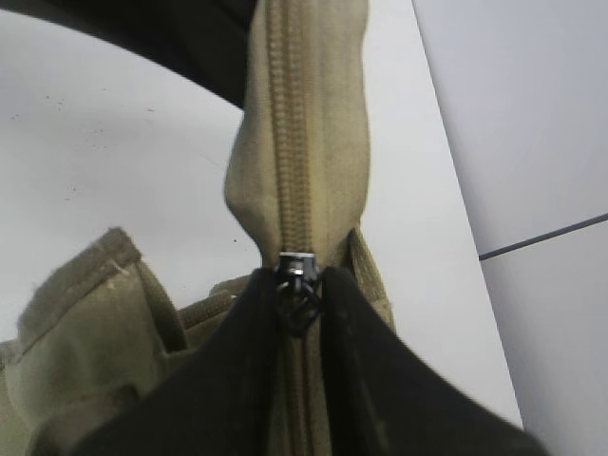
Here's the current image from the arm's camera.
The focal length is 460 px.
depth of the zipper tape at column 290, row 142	10.1 cm
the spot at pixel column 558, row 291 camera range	42.9 cm
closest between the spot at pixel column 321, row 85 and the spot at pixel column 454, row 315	the spot at pixel column 321, row 85
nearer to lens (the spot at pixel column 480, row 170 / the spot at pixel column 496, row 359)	the spot at pixel column 496, row 359
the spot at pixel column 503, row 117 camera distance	47.4 cm
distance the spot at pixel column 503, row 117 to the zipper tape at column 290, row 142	43.2 cm
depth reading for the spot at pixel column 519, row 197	46.1 cm
